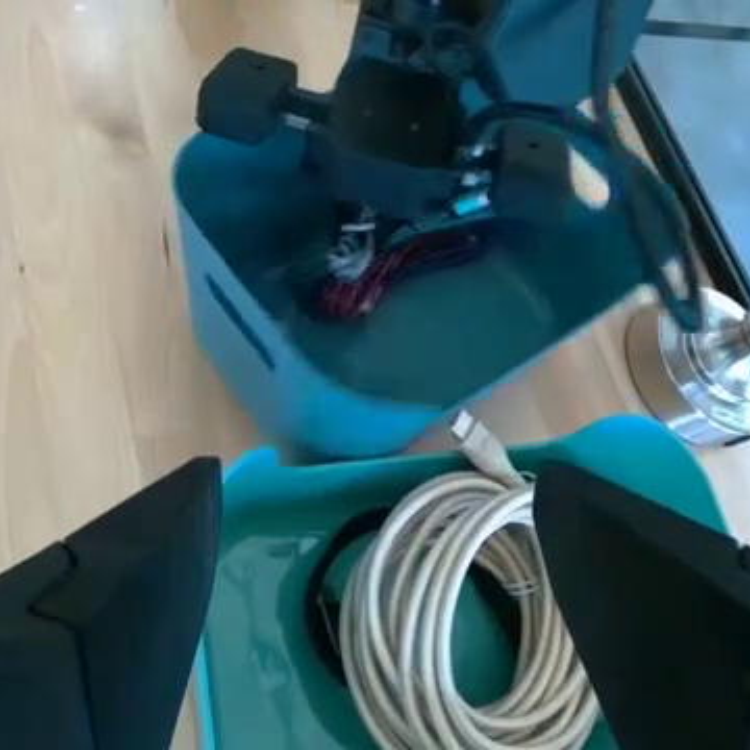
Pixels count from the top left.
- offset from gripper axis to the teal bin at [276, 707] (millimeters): left 35, down 227
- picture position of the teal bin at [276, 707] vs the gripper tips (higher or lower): lower
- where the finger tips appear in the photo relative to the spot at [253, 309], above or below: below
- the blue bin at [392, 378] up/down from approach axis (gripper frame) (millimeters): down 105
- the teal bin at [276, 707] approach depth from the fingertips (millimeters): 167
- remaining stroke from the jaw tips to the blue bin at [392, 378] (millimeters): 321
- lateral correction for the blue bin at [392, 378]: right
